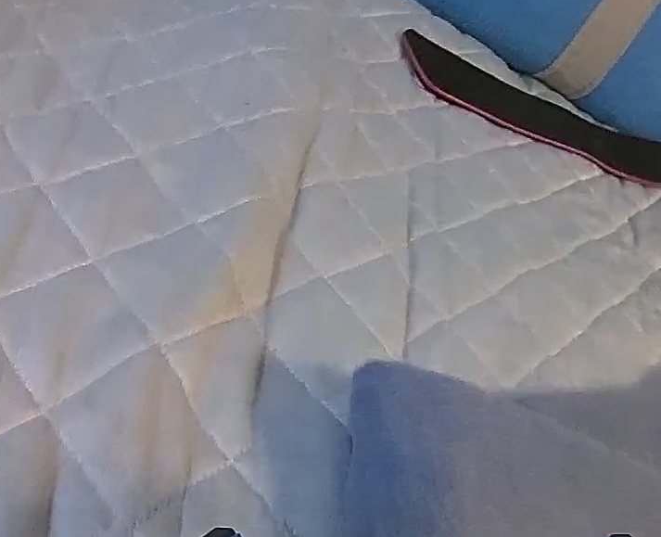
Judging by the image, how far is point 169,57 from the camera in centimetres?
34.1

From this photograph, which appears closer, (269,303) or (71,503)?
(71,503)

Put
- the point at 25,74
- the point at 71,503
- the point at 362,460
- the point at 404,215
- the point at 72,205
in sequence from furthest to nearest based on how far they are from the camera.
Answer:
the point at 404,215 → the point at 25,74 → the point at 72,205 → the point at 362,460 → the point at 71,503

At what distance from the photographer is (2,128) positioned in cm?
26.5

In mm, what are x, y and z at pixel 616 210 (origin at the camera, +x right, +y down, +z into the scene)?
(215, -50, 494)

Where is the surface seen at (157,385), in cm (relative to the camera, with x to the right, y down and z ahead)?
(-5.8, 3.7, 22.3)

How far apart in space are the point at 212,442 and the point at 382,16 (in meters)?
0.360

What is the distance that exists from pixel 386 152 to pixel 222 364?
7.31 inches

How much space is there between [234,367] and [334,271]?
78 millimetres

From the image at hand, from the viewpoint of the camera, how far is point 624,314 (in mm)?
406

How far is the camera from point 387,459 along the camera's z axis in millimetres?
217

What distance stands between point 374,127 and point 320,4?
0.383 ft

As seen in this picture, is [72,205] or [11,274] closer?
[11,274]

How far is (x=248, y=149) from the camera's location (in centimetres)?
31.5

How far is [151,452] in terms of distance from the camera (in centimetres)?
20.7

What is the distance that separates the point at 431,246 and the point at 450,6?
0.265 metres

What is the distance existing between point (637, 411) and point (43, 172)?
0.286 meters

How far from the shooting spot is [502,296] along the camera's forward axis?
355 millimetres

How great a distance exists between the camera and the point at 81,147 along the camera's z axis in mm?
277

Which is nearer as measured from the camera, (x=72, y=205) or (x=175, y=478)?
(x=175, y=478)

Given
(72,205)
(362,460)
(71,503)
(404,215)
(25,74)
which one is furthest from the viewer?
(404,215)

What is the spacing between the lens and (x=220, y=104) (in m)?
0.328

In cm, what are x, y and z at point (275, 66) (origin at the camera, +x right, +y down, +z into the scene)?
(-3.1, -11.1, 36.6)
